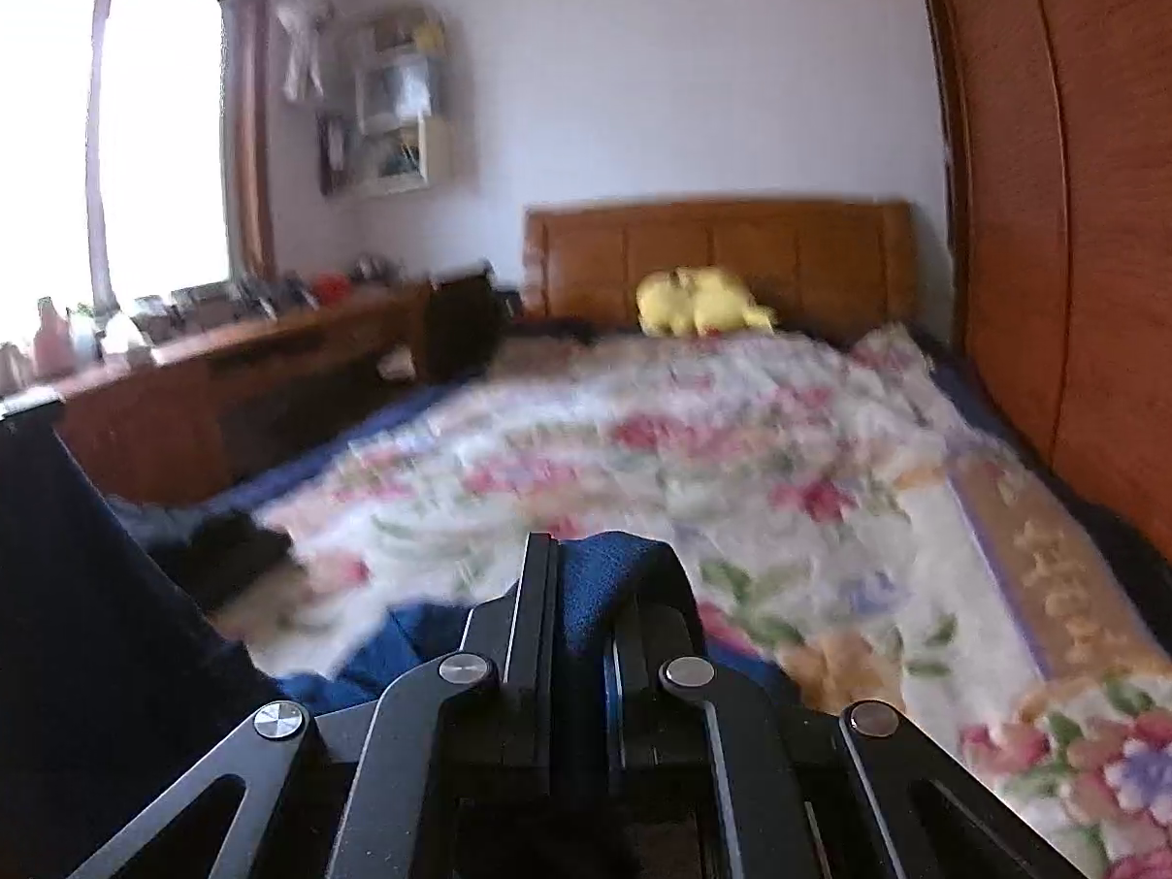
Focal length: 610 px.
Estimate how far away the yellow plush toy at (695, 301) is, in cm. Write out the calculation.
Actual span ~ 38.1 cm
Endpoints: (638, 303), (753, 299)
Span in the image = sqrt((753 - 638)**2 + (303 - 299)**2) = 115 px
Distance from the camera = focal length * actual span / span in the image = 610 * 38.1 / 115 = 202.1 cm
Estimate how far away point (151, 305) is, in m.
1.511
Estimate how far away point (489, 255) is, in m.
2.349
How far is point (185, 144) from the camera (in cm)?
169.6
